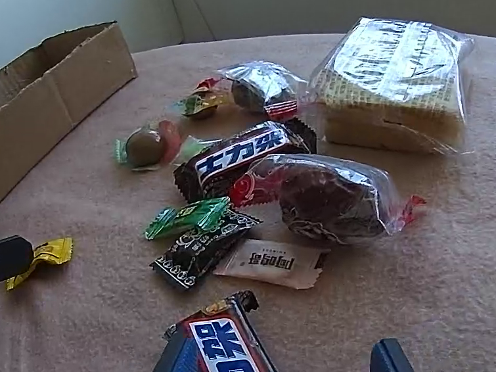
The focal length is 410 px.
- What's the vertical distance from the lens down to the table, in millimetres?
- The camera is at 134mm.
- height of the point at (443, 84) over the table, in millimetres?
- It's 33mm up.
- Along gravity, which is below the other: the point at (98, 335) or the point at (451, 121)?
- It's the point at (98, 335).
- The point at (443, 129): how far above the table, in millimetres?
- It's 18mm up.
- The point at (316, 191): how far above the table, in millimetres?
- Its height is 28mm.
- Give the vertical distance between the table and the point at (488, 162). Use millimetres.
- Its height is 0mm.
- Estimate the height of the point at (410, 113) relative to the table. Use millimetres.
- Its height is 26mm.
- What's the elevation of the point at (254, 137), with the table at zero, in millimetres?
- Its height is 15mm.
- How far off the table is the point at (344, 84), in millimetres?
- It's 34mm up.
